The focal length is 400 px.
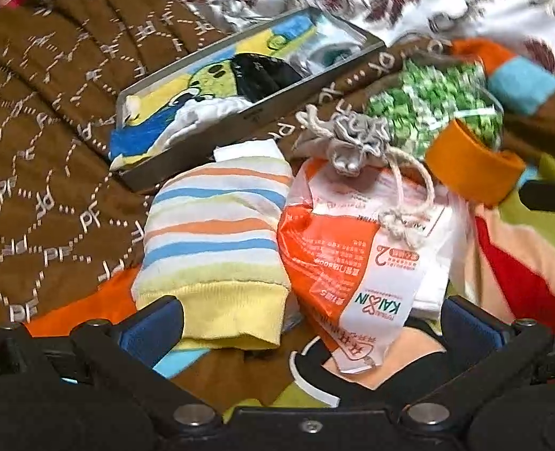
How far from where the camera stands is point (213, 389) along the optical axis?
24.8 cm

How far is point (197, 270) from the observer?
0.26 meters

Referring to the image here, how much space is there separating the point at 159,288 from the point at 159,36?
0.52 meters

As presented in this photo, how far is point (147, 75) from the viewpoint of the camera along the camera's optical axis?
24.68 inches

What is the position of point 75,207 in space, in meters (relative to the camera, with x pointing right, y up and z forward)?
(-0.241, 0.019, 0.435)

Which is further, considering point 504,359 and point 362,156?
point 362,156

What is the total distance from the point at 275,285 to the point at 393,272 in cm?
7.7

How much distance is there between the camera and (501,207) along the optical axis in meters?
0.30

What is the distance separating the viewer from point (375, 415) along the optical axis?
6.3 centimetres

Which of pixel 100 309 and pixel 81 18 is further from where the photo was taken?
pixel 81 18

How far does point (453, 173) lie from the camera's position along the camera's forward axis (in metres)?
0.28

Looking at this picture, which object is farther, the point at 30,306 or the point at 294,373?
the point at 30,306

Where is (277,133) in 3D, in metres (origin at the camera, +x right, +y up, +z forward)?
(-0.001, 0.102, 0.443)

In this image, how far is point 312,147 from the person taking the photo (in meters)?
0.31

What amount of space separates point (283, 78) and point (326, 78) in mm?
68

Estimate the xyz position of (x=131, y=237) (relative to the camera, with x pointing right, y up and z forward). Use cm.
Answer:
(-15.2, -1.4, 40.1)

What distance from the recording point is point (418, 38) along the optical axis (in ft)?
1.35

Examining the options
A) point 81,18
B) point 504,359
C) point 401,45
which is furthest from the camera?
point 81,18

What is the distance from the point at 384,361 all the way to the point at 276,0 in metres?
0.70

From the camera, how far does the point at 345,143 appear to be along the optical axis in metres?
0.27

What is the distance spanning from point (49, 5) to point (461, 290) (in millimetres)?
849

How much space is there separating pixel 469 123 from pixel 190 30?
500 mm

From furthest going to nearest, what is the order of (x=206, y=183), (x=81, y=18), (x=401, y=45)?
(x=81, y=18)
(x=401, y=45)
(x=206, y=183)
